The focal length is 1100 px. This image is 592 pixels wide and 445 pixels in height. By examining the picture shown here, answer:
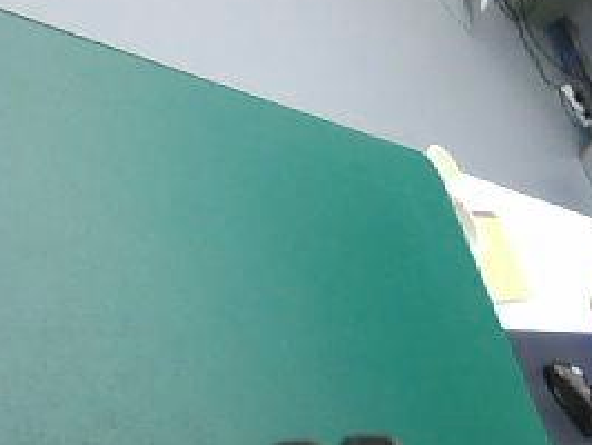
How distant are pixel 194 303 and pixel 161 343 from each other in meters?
0.048

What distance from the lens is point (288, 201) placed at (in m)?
0.830

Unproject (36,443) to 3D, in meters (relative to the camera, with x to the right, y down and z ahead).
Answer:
(-0.126, 0.108, 0.539)

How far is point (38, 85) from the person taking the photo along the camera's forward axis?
2.199 feet

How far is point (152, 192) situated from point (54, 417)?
0.193m

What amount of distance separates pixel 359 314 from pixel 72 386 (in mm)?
304

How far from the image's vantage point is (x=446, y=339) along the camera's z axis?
3.011 feet

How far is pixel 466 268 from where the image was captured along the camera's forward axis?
102.1 cm

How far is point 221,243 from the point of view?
2.412 ft

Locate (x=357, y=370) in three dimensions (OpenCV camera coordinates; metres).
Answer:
(0.044, 0.107, 0.788)

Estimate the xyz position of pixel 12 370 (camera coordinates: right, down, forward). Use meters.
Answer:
(-0.140, 0.073, 0.549)

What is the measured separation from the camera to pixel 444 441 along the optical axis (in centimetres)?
83.2

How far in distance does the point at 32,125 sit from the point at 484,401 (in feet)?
1.511

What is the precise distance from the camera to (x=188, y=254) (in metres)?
0.703

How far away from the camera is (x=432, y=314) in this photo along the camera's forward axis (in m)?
0.923

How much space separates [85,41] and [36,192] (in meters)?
0.147

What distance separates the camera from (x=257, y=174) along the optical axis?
0.813 m

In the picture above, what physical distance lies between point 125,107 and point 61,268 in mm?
156
